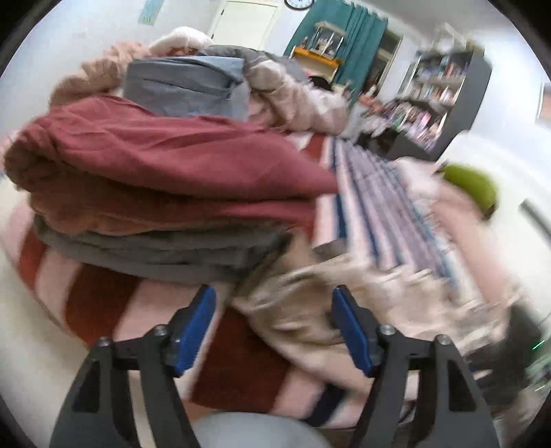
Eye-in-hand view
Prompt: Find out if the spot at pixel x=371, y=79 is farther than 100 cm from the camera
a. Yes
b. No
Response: a. Yes

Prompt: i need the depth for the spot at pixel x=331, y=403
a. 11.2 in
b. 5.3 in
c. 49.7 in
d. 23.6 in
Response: b. 5.3 in

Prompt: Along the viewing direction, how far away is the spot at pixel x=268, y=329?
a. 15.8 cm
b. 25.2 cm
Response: a. 15.8 cm

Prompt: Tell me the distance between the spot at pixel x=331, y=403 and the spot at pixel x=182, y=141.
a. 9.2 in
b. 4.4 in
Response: a. 9.2 in

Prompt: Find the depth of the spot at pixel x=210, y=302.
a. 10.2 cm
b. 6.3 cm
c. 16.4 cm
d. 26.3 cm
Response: a. 10.2 cm

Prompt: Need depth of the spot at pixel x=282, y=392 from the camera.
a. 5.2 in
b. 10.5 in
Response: a. 5.2 in

